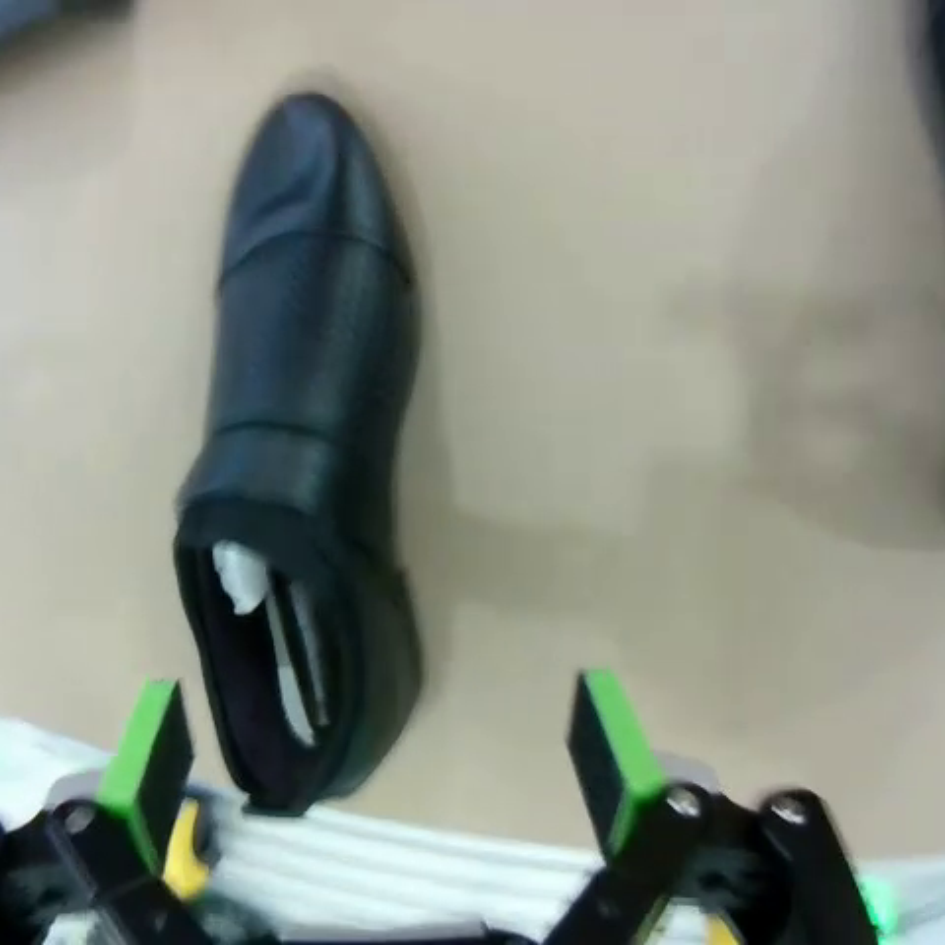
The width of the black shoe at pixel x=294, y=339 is 6.9 centimeters.
